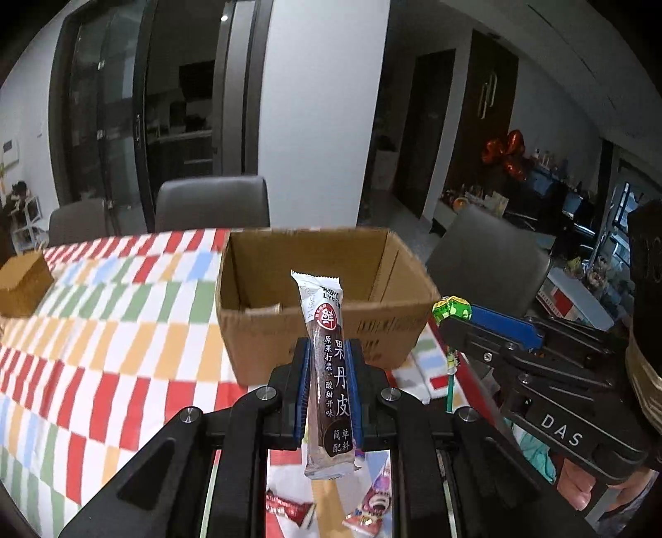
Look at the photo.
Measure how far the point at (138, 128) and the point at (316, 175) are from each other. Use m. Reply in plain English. The distance from the point at (138, 128) to the point at (316, 175) is 1.137 metres.
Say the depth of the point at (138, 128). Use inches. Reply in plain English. The distance between the lens and the point at (138, 128) is 38.0 inches.
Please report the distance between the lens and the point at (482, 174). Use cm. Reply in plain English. The camera is separated from the point at (482, 174) by 210.5 centimetres.
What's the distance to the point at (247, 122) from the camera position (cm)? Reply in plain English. Seen from the camera, the point at (247, 122) lies at a depth of 106.1 centimetres.
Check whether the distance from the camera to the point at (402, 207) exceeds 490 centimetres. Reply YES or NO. NO
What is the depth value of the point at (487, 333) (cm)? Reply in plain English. In this image, the depth of the point at (487, 333) is roughly 11.4 centimetres.
